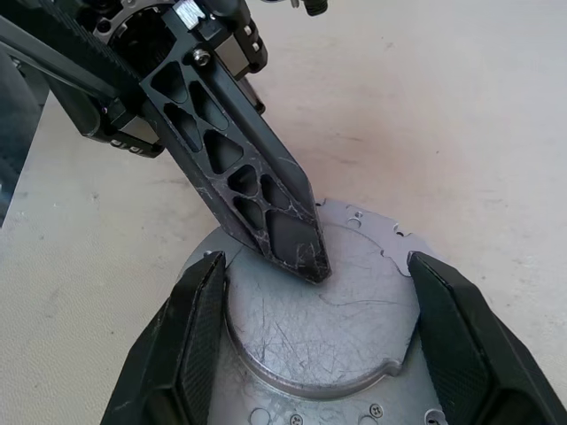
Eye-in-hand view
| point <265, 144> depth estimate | 9.3 centimeters |
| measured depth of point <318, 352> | 8.9 centimeters |
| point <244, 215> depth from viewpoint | 9.9 centimeters |
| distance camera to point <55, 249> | 14.7 centimeters |
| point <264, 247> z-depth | 10.0 centimeters |
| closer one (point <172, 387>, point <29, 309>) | point <172, 387> |
